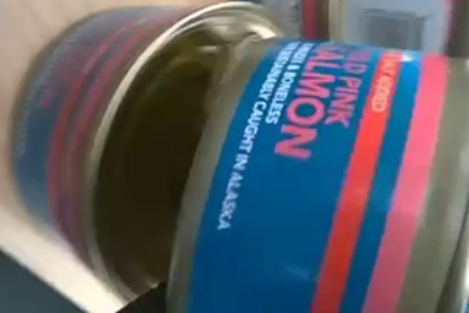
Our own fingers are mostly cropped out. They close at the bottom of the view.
### What is the projected distance from the fingertips to the blue-and-red-labelled tin seen at column 459, row 6 along the approach direction?
0.042 m

### left or right to line up w/ the blue-and-red-labelled tin seen at column 459, row 6?
right

### alignment move for the can seen at column 340, row 194?
right by 0.005 m, then up by 0.034 m

### What's the camera depth reading for the can seen at column 340, row 194?
0.073 m

